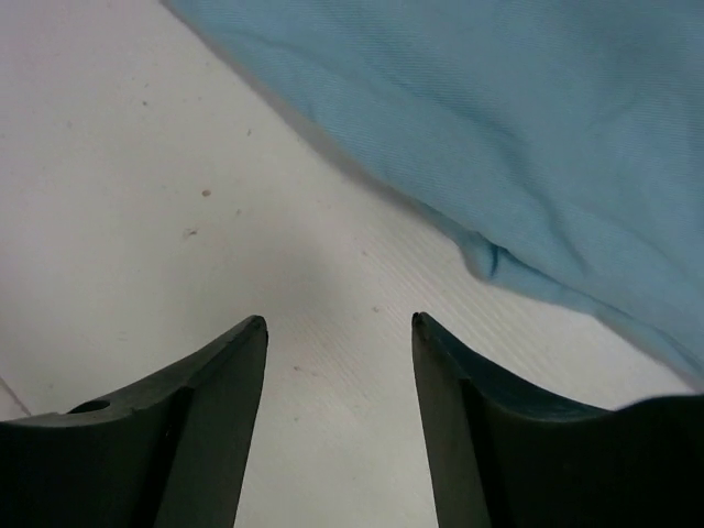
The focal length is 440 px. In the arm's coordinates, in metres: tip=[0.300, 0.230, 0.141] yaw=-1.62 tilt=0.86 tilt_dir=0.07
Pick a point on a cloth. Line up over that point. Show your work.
Cloth: pixel (539, 121)
Spot straight below the gripper: (373, 294)
Gap right in the image ~ 0.094 m
Gap up in the image ~ 0.096 m
Image right, in the arm's axes = (cos(yaw), sin(yaw)) = (cos(-1.62), sin(-1.62)) = (-0.049, -0.999)
Image up, in the arm's axes = (-sin(yaw), cos(yaw)) = (0.999, -0.049)
Move = gap right * image right + gap up * image up = 0.094 * (-0.049, -0.999) + 0.096 * (0.999, -0.049) = (0.091, -0.099) m
Goal = tip + move = (0.300, 0.230) + (0.091, -0.099) = (0.391, 0.131) m
Distance to move = sqrt(0.091**2 + (-0.099)**2) = 0.134 m
Lined up already (within 0.02 m)? 0.134 >= 0.02, so no
